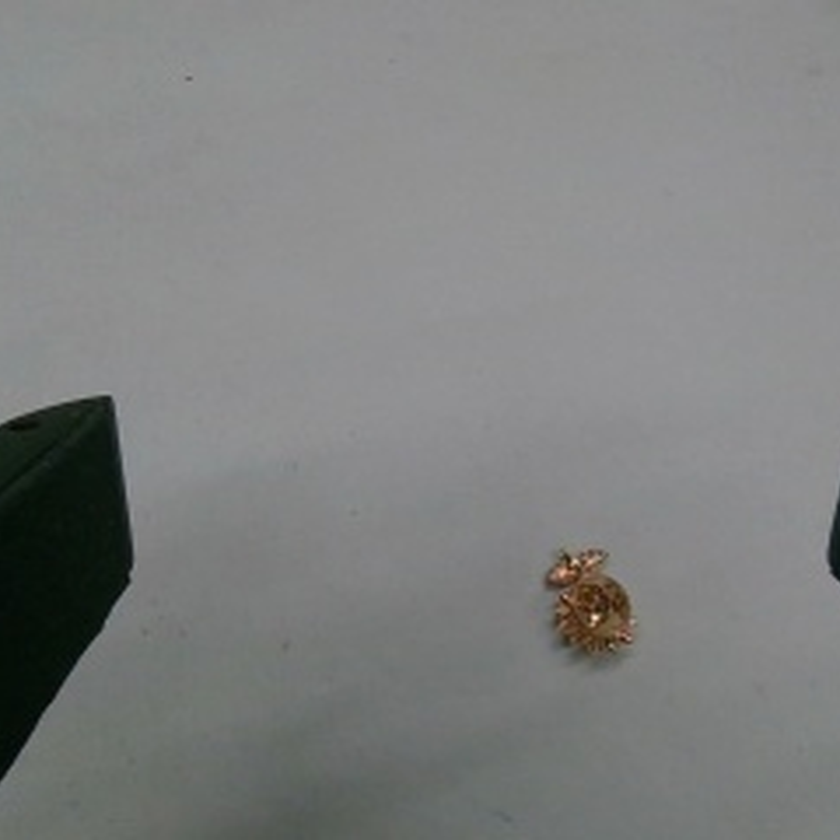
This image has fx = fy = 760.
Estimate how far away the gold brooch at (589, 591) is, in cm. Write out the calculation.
Actual size: about 2.0 cm
Edge pixels: (583, 551), (599, 651)
Size in the image = sqrt((599 - 583)^2 + (651 - 551)^2) = 101 px
Distance = focal length * actual size / size in the image = 760 * 2.0 / 101 = 15.0 cm
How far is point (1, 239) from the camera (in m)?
0.19
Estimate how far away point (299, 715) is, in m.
0.13
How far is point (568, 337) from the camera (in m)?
0.18
